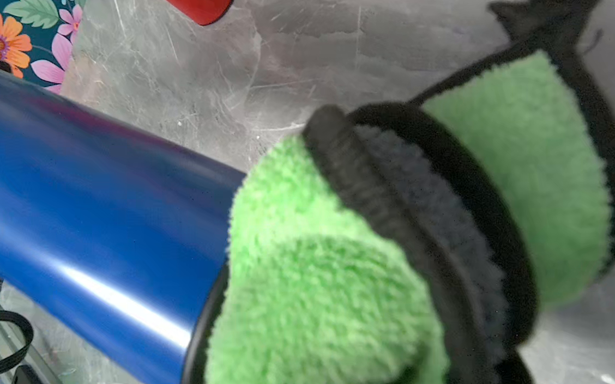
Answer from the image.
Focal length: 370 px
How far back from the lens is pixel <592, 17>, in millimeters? 228
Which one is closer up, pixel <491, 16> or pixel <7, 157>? pixel <7, 157>
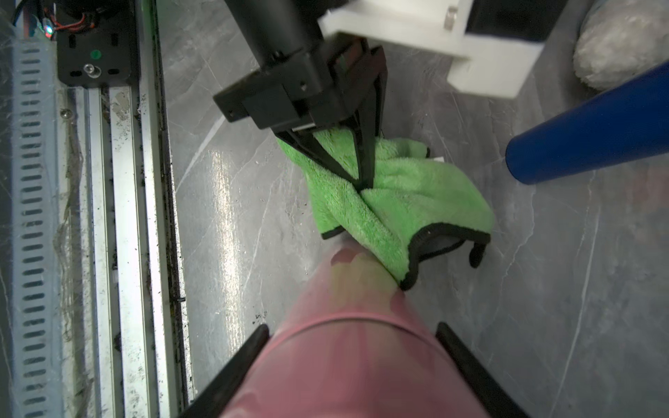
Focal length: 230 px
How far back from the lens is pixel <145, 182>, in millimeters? 259
